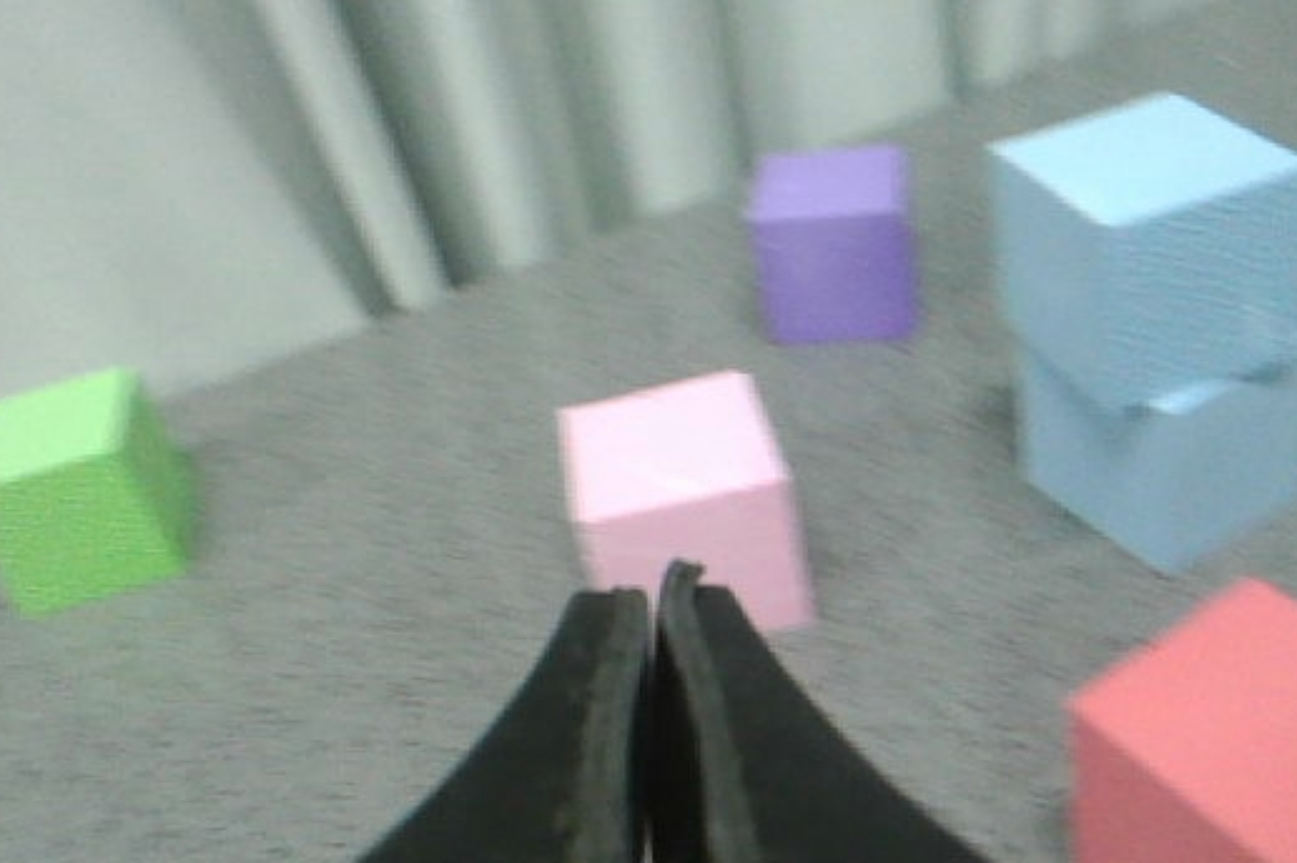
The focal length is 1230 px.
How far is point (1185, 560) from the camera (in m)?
0.376
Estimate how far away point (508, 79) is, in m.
0.608
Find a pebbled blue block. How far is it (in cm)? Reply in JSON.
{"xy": [1175, 475], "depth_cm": 35.6}
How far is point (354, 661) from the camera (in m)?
0.414
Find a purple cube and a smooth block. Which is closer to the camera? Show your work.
Purple cube: at (829, 211), depth ≈ 48.3 cm
Smooth block: at (1152, 224), depth ≈ 31.6 cm
Depths: 31.6 < 48.3
Closer to the camera: smooth block
